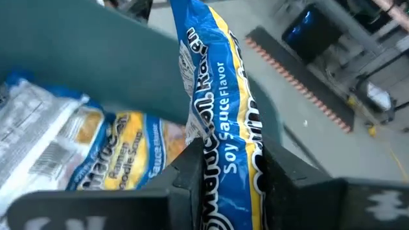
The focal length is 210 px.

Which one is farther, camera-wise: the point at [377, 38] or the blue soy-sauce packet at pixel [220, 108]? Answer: The point at [377, 38]
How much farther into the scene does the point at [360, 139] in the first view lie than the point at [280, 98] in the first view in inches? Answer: About 11.5 inches
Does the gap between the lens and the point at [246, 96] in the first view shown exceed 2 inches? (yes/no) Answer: Yes
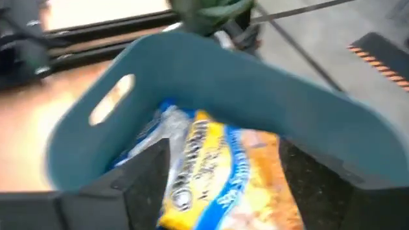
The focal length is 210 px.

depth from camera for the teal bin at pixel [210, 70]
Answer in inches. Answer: About 9.6 inches
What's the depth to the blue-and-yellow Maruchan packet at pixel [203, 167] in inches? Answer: About 8.5 inches
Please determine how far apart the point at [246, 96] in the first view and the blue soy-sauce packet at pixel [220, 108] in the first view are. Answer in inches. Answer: About 0.5 inches
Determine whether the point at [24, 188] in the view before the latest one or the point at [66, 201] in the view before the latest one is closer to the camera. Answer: The point at [66, 201] in the view before the latest one
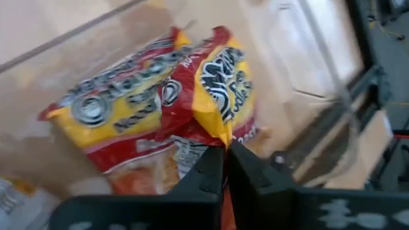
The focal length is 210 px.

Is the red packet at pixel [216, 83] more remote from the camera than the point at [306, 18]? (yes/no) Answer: No
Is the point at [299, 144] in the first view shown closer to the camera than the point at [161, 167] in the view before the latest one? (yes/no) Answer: No
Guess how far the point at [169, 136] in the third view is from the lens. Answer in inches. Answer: About 4.1 inches
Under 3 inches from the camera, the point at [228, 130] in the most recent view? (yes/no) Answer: No
